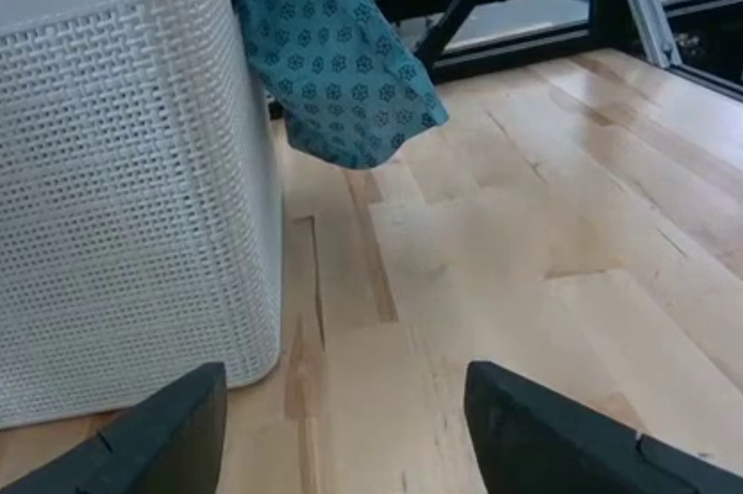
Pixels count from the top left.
How much more must the gripper move forward for its fingers to be level with the teal cloth near 345,77? [meters] Leave out the unit.
0.256
Gripper vs the teal cloth near 345,77 in the camera picture: move up or move down to point straight at it?
up
Distance from the end of the fingers to the large white basket near 43,141, please. [meters] Leave out the unit.
0.192
